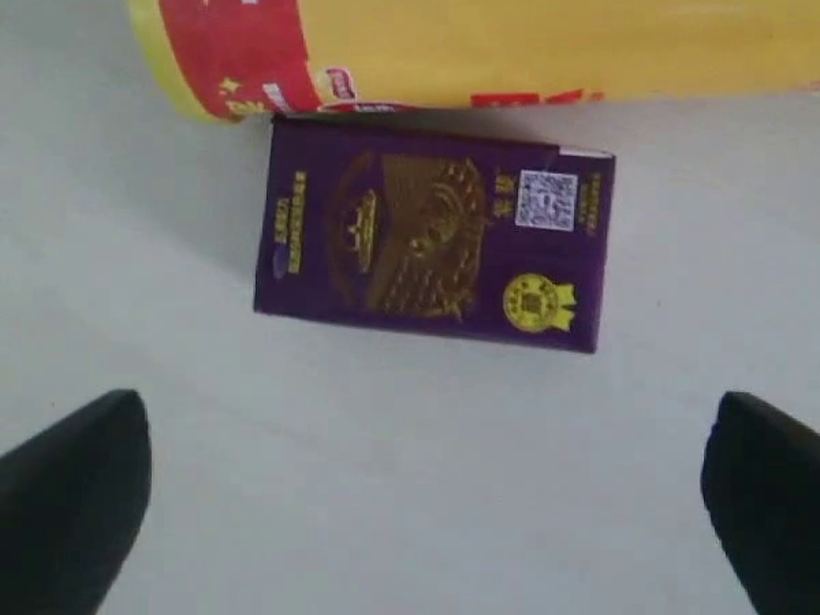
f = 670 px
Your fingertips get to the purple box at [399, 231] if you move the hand 0.7 centimeters left, 2.2 centimeters up and 5.3 centimeters forward.
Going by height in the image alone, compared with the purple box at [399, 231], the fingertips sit lower.
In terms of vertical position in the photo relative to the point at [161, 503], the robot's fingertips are further up.
